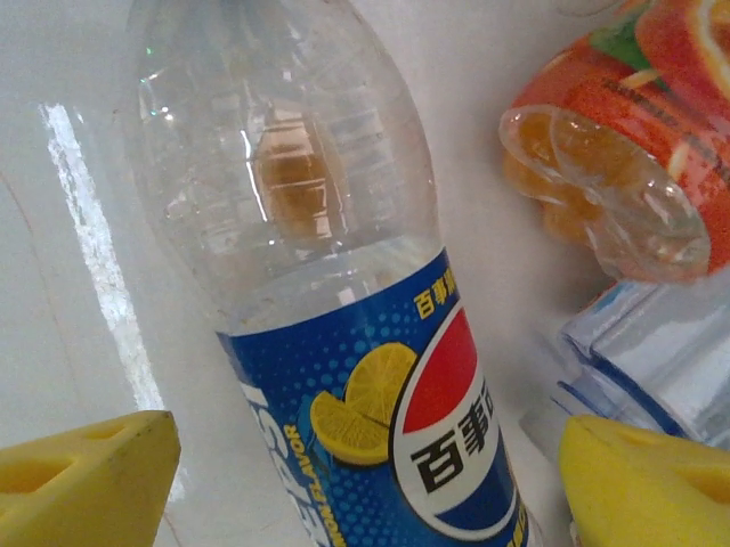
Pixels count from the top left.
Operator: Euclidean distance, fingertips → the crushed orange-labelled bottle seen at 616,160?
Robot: Approx. 7.7 cm
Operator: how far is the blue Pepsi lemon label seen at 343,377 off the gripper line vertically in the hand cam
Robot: Up by 1.6 cm
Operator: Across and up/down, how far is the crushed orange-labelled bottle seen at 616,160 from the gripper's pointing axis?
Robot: Right by 5.1 cm; up by 5.2 cm
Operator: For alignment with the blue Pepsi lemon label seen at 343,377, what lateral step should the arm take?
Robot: Left by 0.5 cm
